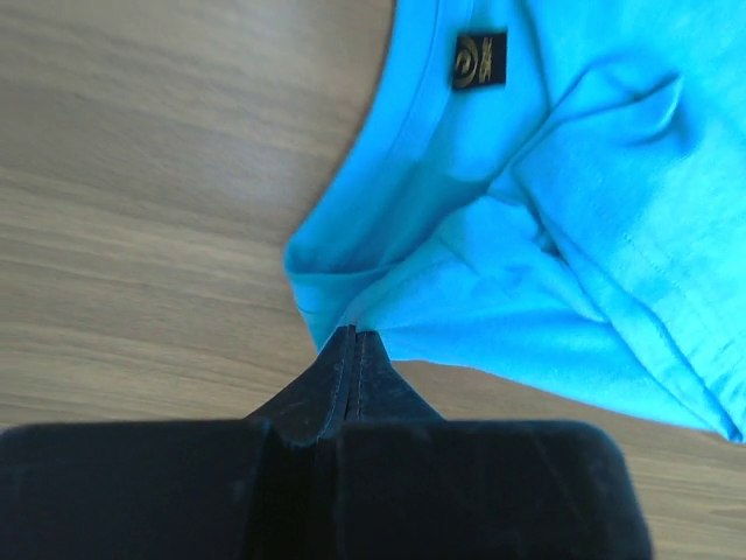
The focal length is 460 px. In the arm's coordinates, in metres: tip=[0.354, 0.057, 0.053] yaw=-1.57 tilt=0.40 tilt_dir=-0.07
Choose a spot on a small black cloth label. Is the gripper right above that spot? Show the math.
Small black cloth label: pixel (480, 64)
Where the gripper would land: (358, 303)
Offset right in the image ≈ 0.039 m
Offset up in the image ≈ 0.079 m
Image right, in the arm's axes = (cos(yaw), sin(yaw)) = (cos(-1.57), sin(-1.57)) = (0.001, -1.000)
Image up, in the arm's axes = (-sin(yaw), cos(yaw)) = (1.000, 0.001)
Move = offset right × image right + offset up × image up = 0.039 × (0.001, -1.000) + 0.079 × (1.000, 0.001) = (0.079, -0.039) m
New position = tip + move = (0.354, 0.057) + (0.079, -0.039) = (0.433, 0.018) m
Distance to move = √(0.079² + (-0.039)²) = 0.088 m
Lined up (within 0.02 m)? 0.088 ≥ 0.02, so no
